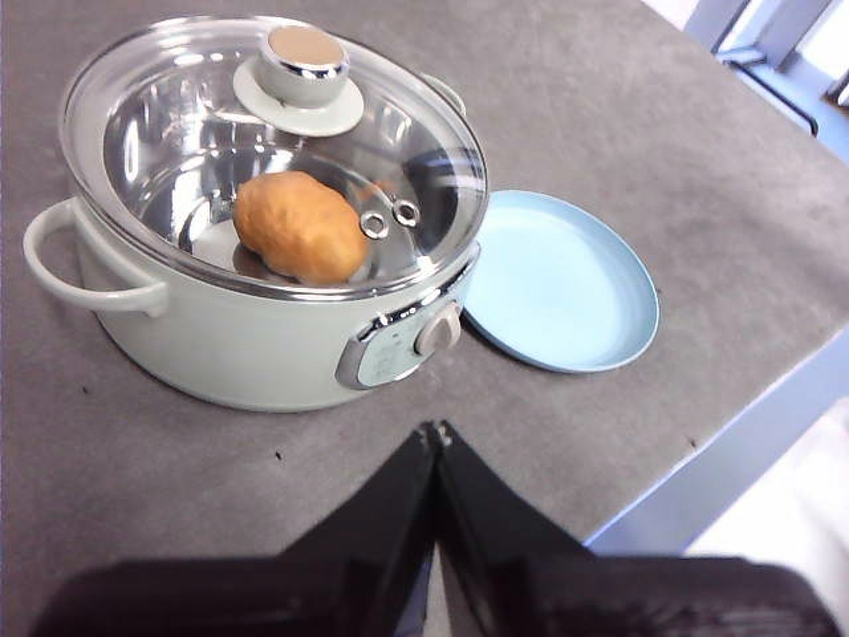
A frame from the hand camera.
1. wrist view, fingers at the lid at (163, 142), up or down?
up
2. Say how far the tool tip is from the potato at (293, 219). Answer in m.
0.263m
3. How far am I from the plate at (561, 297), measured at the fingertips? Answer in m.
0.415m
4. How far does the TCP still need to travel forward to reach the level of the lid at (163, 142)? Answer in m.
0.272m
5. Figure out whether the lid at (163, 142) lies left or right of the hand.
left
